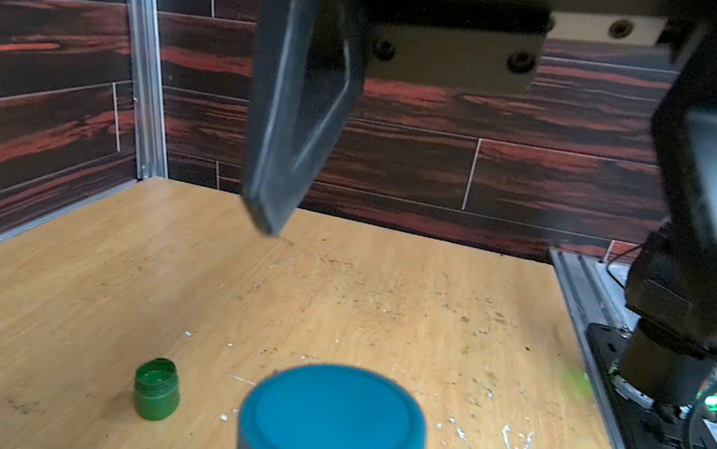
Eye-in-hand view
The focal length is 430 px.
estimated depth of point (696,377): 375 mm.
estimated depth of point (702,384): 377 mm.
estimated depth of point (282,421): 65 mm.
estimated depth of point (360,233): 680 mm.
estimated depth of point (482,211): 723 mm.
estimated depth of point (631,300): 394 mm.
